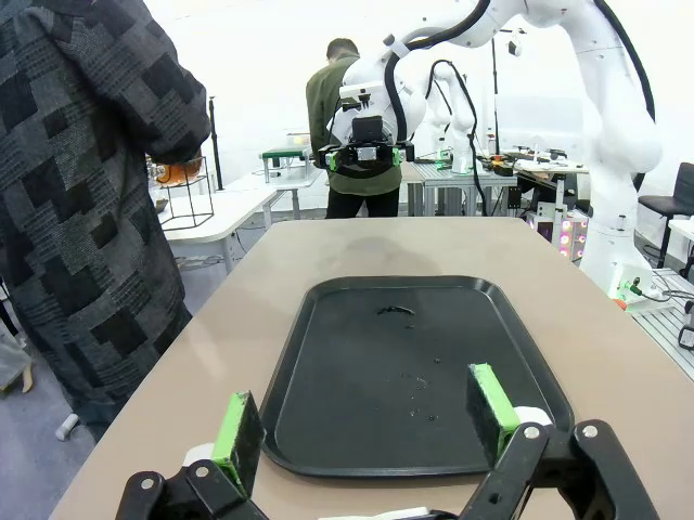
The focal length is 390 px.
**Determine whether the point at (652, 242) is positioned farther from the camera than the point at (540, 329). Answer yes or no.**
Yes.

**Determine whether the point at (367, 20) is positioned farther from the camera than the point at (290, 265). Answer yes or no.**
Yes.

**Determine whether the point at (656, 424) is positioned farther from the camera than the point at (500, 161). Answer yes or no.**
No.

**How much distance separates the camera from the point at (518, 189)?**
2.3 metres.

